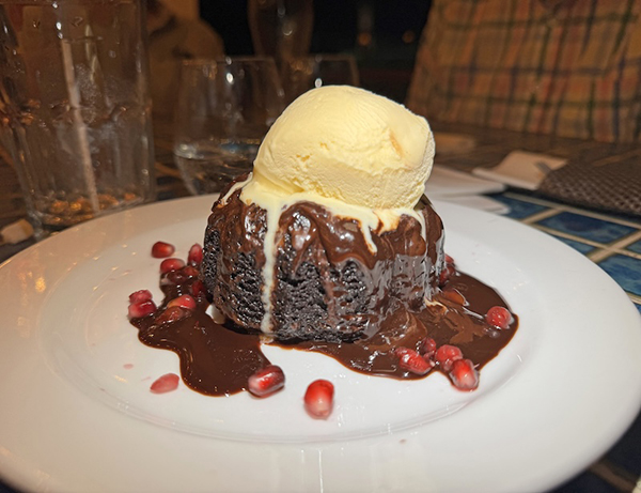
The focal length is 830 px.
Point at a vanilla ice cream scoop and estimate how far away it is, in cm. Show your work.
Location: (347, 150)
Opposite edges: (262, 143), (433, 156)
Apparent span = √((433 - 262)² + (156 - 143)²) = 171 px
Actual span ≈ 6.1 cm
Distance from the camera = focal length · actual span / apparent span = 830 · 6.1 / 171 = 29.6 cm
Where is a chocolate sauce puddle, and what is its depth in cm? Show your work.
Location: (372, 354)
Opposite edges: (147, 344), (516, 325)
Apparent span = √((516 - 147)² + (344 - 325)²) = 369 px
Actual span ≈ 12.8 cm
Distance from the camera = focal length · actual span / apparent span = 830 · 12.8 / 369 = 28.8 cm
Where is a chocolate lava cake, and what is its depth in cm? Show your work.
Location: (317, 268)
Opposite edges: (202, 266), (439, 273)
Apparent span = √((439 - 202)² + (273 - 266)²) = 237 px
Actual span ≈ 8.3 cm
Distance from the camera = focal length · actual span / apparent span = 830 · 8.3 / 237 = 29.1 cm
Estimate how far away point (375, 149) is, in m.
0.291
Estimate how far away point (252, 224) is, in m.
0.289
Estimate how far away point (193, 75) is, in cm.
40.9
